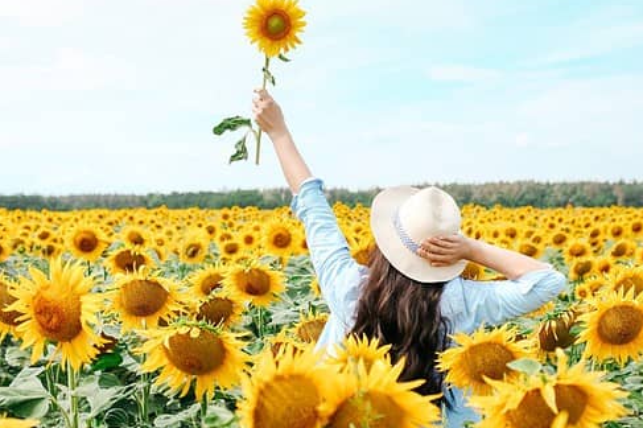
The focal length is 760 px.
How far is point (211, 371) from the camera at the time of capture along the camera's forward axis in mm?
2936

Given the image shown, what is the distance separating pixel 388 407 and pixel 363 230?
8.66 meters

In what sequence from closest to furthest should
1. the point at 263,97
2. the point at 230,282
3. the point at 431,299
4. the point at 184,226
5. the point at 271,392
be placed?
1. the point at 271,392
2. the point at 431,299
3. the point at 263,97
4. the point at 230,282
5. the point at 184,226

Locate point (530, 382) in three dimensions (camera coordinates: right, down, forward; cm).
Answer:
(52, 42, 188)

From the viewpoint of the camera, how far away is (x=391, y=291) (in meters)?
3.49

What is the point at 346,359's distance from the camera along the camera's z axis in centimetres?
197

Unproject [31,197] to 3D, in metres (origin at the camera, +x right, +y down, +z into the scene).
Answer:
(-13.92, -0.80, 37.11)

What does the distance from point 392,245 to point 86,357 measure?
1.42 m

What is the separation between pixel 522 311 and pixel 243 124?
1.81 m

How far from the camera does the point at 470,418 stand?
3.57 meters

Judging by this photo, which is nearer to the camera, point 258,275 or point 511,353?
point 511,353

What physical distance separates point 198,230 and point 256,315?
403cm

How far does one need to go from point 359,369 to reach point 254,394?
24 centimetres

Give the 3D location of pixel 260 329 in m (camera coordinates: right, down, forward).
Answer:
(-0.49, 0.94, 6.24)

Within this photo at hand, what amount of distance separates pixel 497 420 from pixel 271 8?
3.53 meters

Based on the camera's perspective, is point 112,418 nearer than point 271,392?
No

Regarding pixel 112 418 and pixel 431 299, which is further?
pixel 112 418

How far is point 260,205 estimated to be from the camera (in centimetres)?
3164

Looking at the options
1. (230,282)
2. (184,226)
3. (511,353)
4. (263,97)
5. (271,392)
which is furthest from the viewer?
(184,226)

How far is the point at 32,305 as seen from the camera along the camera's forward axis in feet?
9.87

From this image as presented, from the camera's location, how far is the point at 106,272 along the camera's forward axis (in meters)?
8.57

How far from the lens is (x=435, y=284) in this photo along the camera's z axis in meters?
3.53

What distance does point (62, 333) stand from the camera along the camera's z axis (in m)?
2.99
